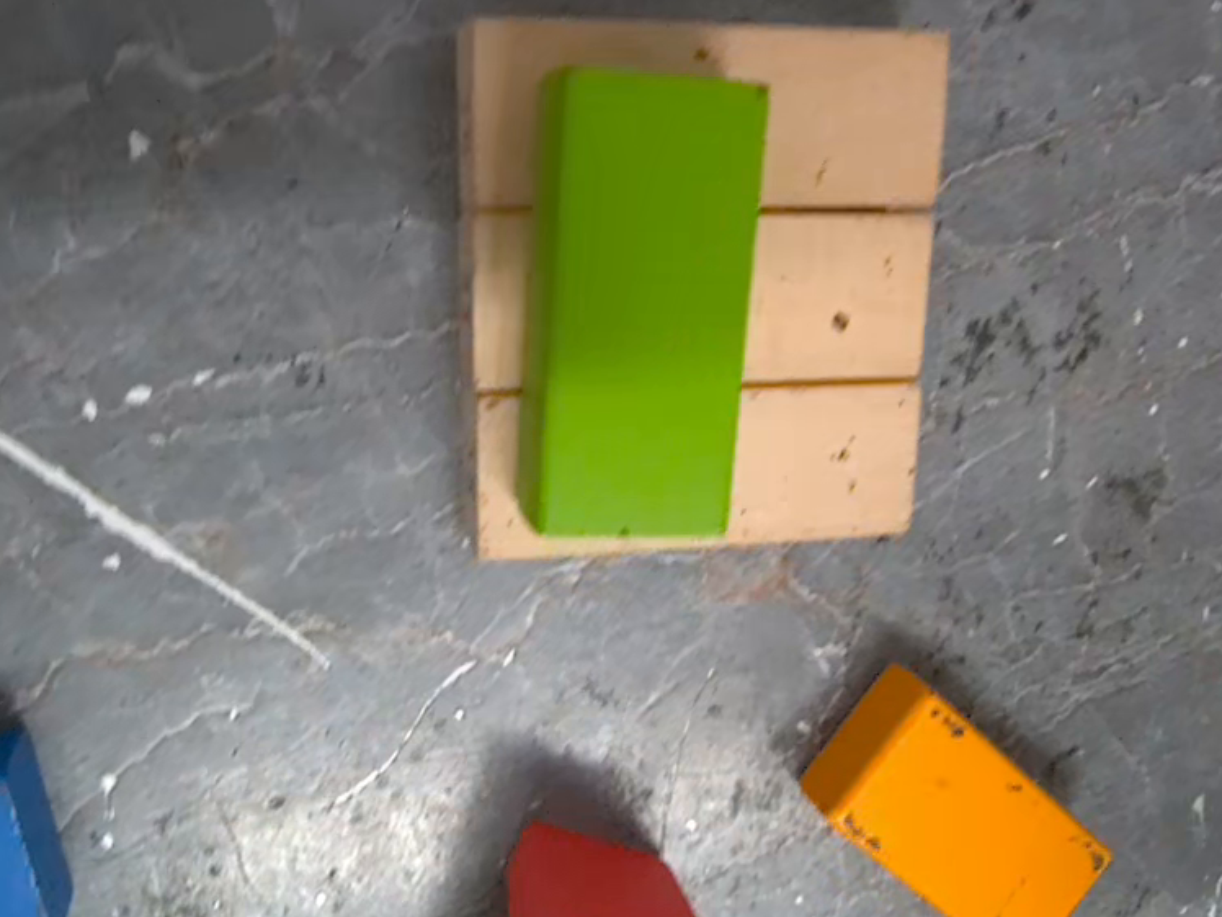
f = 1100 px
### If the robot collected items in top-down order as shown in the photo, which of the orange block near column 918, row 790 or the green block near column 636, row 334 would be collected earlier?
the green block

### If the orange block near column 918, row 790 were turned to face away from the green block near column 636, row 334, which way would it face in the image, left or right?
right

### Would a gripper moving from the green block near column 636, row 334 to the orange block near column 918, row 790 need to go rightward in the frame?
yes

